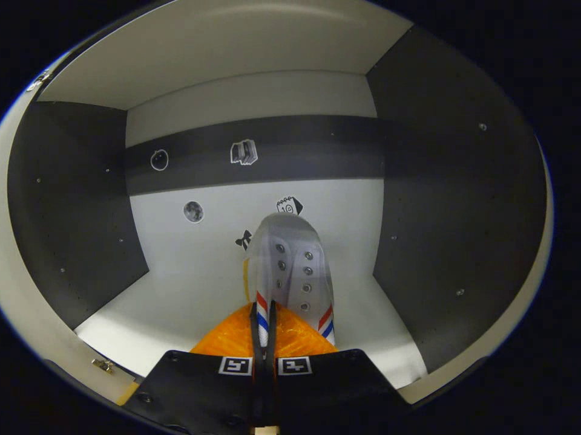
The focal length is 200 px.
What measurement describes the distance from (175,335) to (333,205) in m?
0.337

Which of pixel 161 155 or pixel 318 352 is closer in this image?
pixel 318 352

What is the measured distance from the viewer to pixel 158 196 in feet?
0.996

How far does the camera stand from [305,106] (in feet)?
0.898

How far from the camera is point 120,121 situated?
232mm

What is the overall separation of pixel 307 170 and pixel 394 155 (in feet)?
0.473

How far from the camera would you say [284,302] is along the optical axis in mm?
144

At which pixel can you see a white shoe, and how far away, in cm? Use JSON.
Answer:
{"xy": [291, 269], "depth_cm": 16.0}

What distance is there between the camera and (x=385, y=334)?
19.0 cm

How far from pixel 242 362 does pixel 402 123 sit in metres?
0.314

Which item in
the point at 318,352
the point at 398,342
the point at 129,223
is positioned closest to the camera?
the point at 318,352

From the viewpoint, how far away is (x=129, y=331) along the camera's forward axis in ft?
0.522

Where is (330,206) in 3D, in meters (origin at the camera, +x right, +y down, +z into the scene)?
(0.067, -0.020, 0.319)

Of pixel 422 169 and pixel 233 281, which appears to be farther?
pixel 233 281

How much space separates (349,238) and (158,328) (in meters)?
0.360

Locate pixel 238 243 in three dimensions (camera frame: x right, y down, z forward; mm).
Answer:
(-92, 54, 333)

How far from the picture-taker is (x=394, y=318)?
0.215 m

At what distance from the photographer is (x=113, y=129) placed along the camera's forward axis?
221mm
